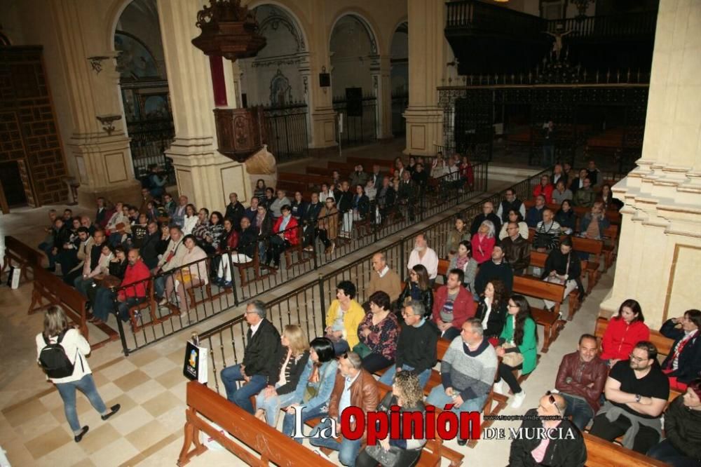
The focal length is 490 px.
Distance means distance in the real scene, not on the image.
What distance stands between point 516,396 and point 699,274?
259cm

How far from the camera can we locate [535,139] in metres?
18.4

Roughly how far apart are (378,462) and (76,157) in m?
15.3

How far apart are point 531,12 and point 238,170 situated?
1897 centimetres

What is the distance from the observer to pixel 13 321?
840cm

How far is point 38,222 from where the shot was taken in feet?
47.5

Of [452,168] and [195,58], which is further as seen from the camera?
[452,168]

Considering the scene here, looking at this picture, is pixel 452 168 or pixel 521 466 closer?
pixel 521 466

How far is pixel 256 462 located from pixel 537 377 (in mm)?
3582

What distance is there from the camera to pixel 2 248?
1073 centimetres

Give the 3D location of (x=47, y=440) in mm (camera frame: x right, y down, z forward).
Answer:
(-3398, 2321, 5516)

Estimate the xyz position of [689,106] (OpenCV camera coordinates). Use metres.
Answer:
(3.77, -1.41, 5.47)

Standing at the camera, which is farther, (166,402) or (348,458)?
(166,402)

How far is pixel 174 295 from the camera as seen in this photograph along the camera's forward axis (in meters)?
8.13

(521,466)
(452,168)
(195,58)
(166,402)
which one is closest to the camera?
(521,466)

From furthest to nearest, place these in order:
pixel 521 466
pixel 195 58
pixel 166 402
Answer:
pixel 195 58 > pixel 166 402 > pixel 521 466

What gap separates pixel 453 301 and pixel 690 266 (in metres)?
2.77

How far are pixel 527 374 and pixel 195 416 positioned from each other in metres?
3.76

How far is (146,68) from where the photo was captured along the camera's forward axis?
75.3 ft

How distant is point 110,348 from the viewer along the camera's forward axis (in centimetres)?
729

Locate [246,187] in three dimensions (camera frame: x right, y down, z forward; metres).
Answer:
(-2.59, -1.14, 12.24)

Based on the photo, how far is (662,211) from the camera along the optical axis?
19.0ft

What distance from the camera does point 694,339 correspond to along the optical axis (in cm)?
509
